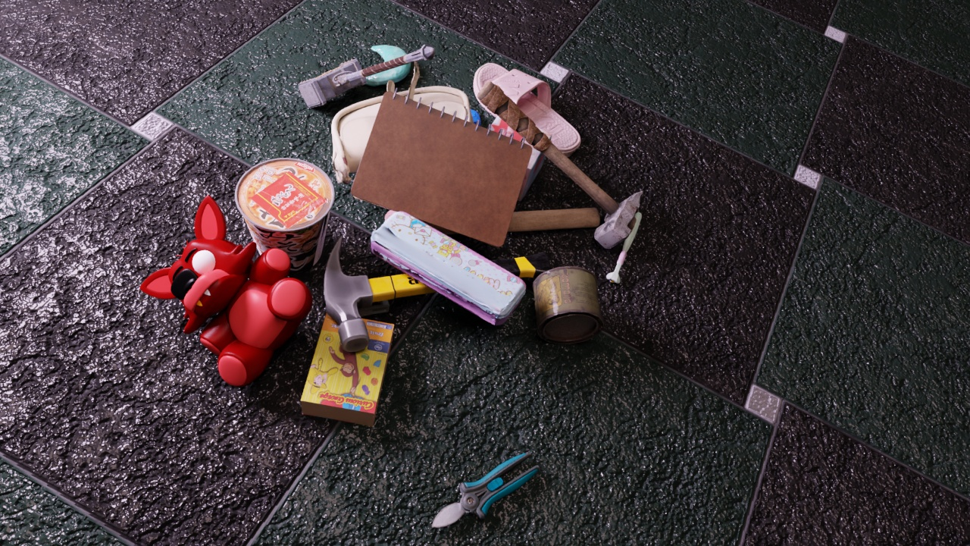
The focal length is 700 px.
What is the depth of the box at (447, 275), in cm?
92.0
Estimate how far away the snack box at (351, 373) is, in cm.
88.0
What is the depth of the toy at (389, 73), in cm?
122.4
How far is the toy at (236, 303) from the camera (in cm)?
85.9
